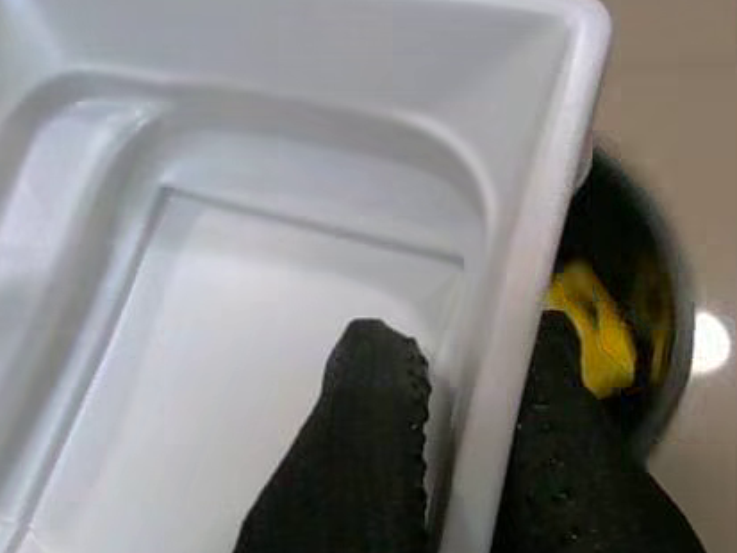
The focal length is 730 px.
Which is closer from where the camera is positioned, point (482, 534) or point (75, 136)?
point (482, 534)

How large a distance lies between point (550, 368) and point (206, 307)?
0.080 m

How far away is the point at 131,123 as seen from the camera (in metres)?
0.140

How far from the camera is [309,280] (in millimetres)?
135

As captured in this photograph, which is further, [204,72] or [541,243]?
[204,72]

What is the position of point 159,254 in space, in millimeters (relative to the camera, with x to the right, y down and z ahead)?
(-41, -4, 143)

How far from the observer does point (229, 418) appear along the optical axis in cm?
13.0

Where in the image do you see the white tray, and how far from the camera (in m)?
(143,302), 0.140 m

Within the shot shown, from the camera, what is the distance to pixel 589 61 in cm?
9.2

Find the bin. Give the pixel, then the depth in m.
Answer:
(645,286), 0.360 m

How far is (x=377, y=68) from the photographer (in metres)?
0.113

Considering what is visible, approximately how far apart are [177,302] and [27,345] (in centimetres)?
2.8

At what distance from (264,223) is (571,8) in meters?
0.070

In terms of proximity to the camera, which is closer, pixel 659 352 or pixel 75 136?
pixel 75 136

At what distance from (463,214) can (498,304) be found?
0.047 metres

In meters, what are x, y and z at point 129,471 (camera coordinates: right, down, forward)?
(-0.043, 0.036, 0.132)

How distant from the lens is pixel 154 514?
12.9 centimetres

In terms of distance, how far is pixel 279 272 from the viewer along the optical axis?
13.7 cm

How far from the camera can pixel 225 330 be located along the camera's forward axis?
135 mm

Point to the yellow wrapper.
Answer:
(587, 320)
